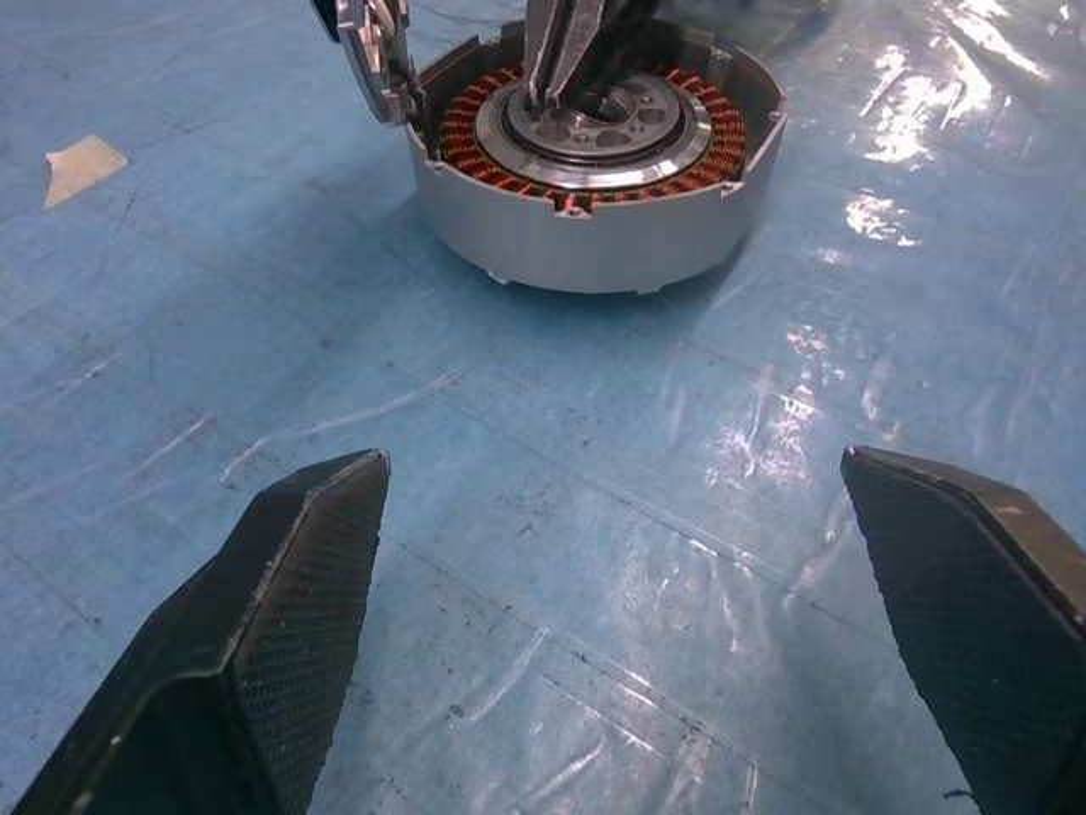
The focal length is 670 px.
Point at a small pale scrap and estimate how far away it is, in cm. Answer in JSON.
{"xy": [92, 160], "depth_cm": 20.8}
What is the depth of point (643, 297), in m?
0.171
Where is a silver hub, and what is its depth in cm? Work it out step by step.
Position in the image: (635, 134)
Edge pixels: (480, 143), (710, 124)
Apparent span = √((710 − 480)² + (143 − 124)²) = 231 px
Physical span ≈ 5.8 cm
Depth = focal length × physical span / apparent span = 670 × 5.8 / 231 = 16.8 cm
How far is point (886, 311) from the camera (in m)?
0.168
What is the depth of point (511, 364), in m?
0.158
